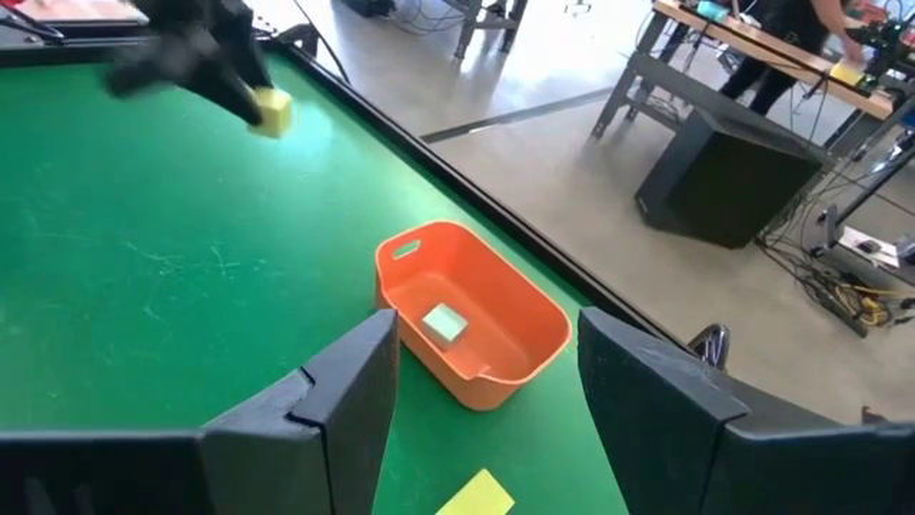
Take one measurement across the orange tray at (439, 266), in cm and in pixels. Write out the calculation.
Real size: about 11.2 cm
Edge pixels: (414, 354), (506, 262)
Apparent size = sqrt((506 - 414)^2 + (354 - 262)^2) = 130 px
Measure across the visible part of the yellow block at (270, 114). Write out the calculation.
Real size: about 4.0 cm
Edge pixels: (269, 136), (273, 89)
Apparent size = sqrt((273 - 269)^2 + (136 - 89)^2) = 47 px
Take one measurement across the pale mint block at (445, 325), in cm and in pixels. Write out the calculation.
Real size: about 3.1 cm
Edge pixels: (431, 311), (457, 337)
Apparent size = sqrt((457 - 431)^2 + (337 - 311)^2) = 37 px
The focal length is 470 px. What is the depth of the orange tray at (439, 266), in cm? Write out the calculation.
Depth = focal length * real size / apparent size = 470 * 11.2 / 130 = 40.5 cm
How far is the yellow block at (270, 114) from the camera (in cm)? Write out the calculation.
Depth = focal length * real size / apparent size = 470 * 4.0 / 47 = 40.0 cm
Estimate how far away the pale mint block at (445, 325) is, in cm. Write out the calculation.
Depth = focal length * real size / apparent size = 470 * 3.1 / 37 = 39.4 cm
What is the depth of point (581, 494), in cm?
34.1
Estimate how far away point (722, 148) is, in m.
2.200
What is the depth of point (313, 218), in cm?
46.0
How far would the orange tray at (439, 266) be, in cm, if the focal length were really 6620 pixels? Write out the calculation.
Depth = focal length * real size / apparent size = 6620 * 11.2 / 130 = 570.3 cm
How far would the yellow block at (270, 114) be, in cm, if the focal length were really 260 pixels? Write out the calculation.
Depth = focal length * real size / apparent size = 260 * 4.0 / 47 = 22.1 cm
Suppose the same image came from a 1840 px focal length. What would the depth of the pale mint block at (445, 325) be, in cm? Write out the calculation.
Depth = focal length * real size / apparent size = 1840 * 3.1 / 37 = 154.2 cm
